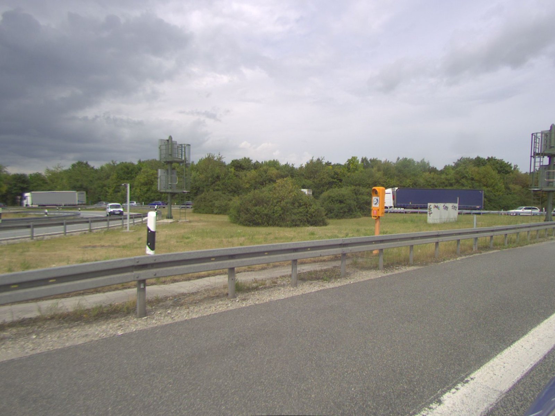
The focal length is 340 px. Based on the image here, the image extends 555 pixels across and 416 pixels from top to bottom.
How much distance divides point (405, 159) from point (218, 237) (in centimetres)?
7172

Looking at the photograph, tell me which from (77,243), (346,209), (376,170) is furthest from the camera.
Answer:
(376,170)

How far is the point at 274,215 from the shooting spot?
24088mm

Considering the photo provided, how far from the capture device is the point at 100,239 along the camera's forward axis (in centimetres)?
1464

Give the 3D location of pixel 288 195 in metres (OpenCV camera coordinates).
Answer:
(0.82, -0.88, 25.43)

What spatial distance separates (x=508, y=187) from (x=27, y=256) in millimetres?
73065

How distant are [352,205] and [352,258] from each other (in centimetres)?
2952

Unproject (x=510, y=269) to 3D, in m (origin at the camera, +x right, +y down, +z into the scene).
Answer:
(5.19, 1.32, 7.51)

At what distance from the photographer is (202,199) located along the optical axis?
53.0 m

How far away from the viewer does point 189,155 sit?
2680cm

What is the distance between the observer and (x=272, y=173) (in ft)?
233

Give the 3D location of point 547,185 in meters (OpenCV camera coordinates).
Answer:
(17.01, -1.35, 21.10)

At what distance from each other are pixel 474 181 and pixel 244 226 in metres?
56.1

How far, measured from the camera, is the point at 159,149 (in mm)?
27075

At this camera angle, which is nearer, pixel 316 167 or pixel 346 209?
pixel 346 209

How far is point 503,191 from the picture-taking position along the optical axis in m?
59.8

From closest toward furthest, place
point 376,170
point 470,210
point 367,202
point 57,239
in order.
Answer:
point 57,239
point 367,202
point 470,210
point 376,170

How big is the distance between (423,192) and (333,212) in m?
22.9

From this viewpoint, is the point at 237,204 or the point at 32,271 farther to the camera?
the point at 237,204

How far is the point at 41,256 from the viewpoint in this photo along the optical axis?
1018 centimetres

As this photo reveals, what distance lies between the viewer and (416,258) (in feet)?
30.1

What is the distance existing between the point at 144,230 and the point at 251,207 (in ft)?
23.6

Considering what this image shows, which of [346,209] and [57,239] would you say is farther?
[346,209]
